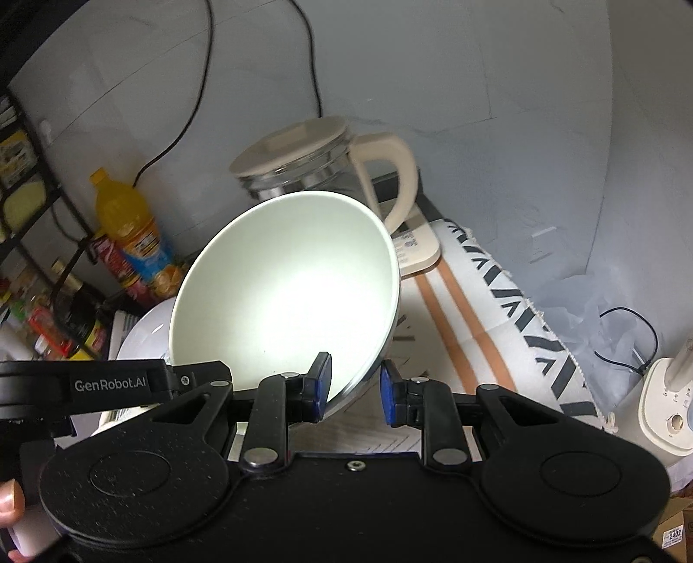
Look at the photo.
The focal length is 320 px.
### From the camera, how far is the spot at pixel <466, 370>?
Approximately 29.7 cm.

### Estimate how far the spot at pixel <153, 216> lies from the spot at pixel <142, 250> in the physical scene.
Approximately 5.8 cm.

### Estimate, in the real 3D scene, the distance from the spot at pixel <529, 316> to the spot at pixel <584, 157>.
Approximately 56.3 cm.

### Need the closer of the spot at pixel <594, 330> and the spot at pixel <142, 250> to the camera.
The spot at pixel <142, 250>.

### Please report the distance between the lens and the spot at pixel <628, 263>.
Approximately 65.4 cm.

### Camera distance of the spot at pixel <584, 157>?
Approximately 58.3 cm.

